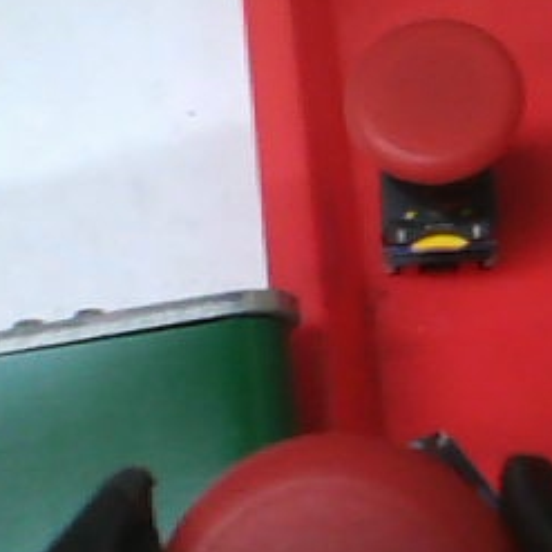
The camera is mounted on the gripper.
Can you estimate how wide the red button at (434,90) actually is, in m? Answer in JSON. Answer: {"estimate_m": 0.04}
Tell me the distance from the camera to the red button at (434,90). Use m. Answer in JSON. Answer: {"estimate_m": 0.24}
